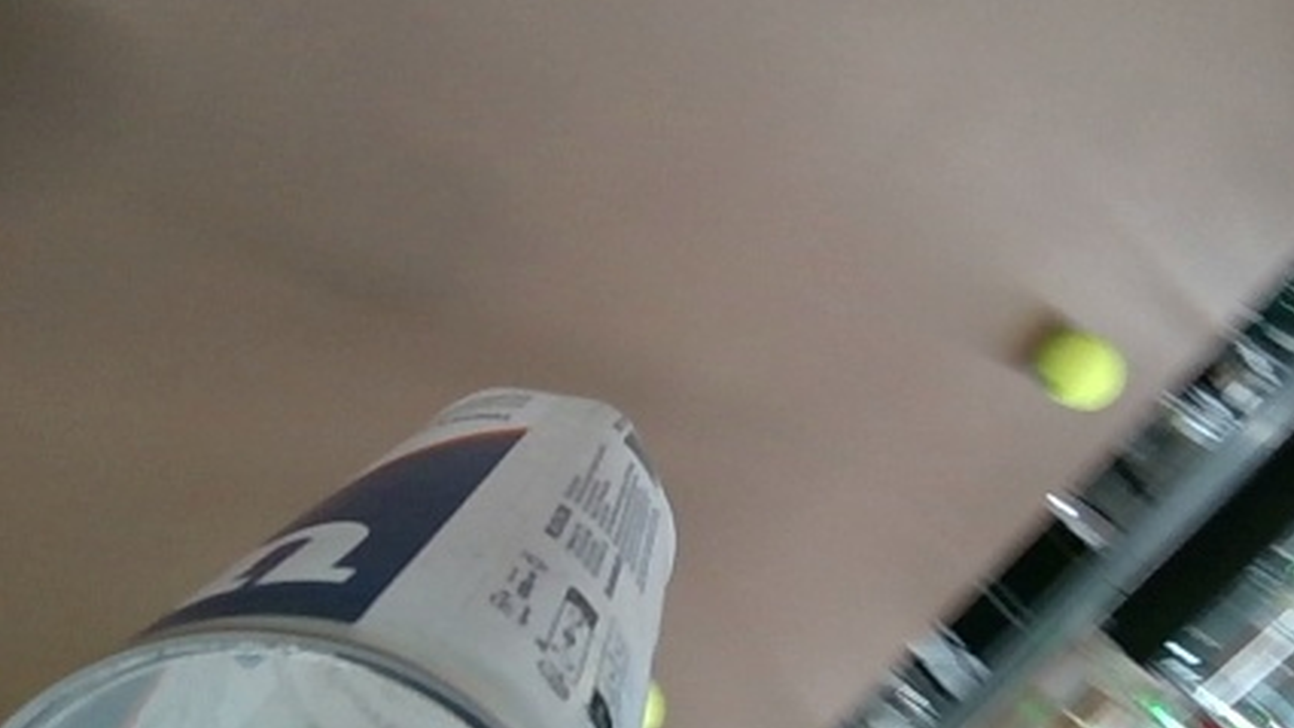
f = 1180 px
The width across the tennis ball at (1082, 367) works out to 7.4 centimetres.
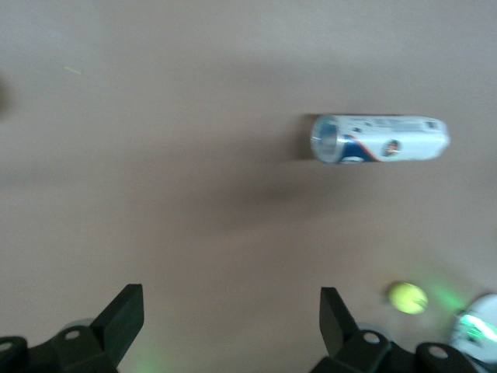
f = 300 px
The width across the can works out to 7.0 centimetres.
